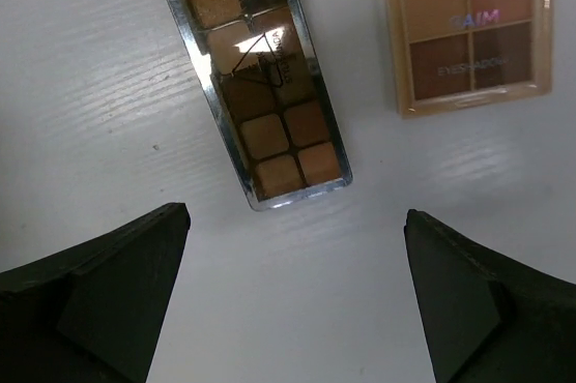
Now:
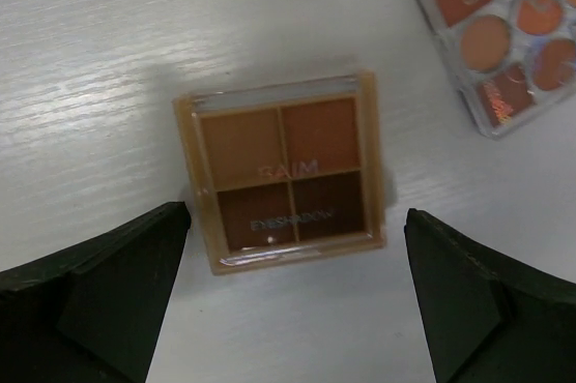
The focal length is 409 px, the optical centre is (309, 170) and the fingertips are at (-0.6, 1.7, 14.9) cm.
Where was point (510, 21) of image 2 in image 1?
out of view
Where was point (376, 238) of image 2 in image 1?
[541, 85]
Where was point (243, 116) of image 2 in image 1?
out of view
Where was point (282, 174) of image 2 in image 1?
[467, 23]
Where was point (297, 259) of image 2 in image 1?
[473, 104]
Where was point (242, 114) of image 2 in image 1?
out of view
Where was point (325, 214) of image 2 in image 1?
[500, 61]
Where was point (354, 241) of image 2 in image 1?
[522, 88]
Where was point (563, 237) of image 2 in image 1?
out of view
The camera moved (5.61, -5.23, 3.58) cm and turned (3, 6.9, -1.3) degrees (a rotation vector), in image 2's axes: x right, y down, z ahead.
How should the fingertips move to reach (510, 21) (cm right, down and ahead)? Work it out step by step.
In image 1: out of view, so can't triangulate
Depth ~ 14.4 cm
Right of the camera = (x - centre x) * depth / focal length = (510 - 309) * 14.4 / 409 = 7.1 cm
Down from the camera = (y - centre y) * depth / focal length = (21 - 170) * 14.4 / 409 = -5.2 cm
From the fingertips = (right, down, depth) - fingertips = (7.1, -5.2, 14.4) - (-0.6, 1.7, 14.9) = (7.7, -6.9, -0.5) cm
Between the fingers? no
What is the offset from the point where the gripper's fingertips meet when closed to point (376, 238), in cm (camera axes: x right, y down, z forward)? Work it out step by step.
In image 1: (541, 85)
Lens distortion: small
Without the rotation = (541, 85) rotated by (-3, -6.9, 1.3) degrees = (480, 116)
Parallax in y = 116 - 238 = -122 px
Pixels from centre = 116 - 170 = -54 px
Depth = (focal length * move down - pixels from centre * move ahead) / parallax = (409 * (-5.23) - (-54) * 3.58) / (-122) = (-2139.07 - (-193.32)) / (-122) = -1945.75 / (-122) = 15.9 cm
Right of the camera = (x - centre x) * depth / focal length = (376 - 309) * 15.9 / 409 = 2.6 cm
Down from the camera = (y - centre y) * depth / focal length = (238 - 170) * 15.9 / 409 = 2.6 cm
From the fingertips = (right, down, depth) - fingertips = (2.6, 2.6, 15.9) - (-0.6, 1.7, 14.9) = (3.2, 0.9, 1.0) cm
Between the fingers? maybe
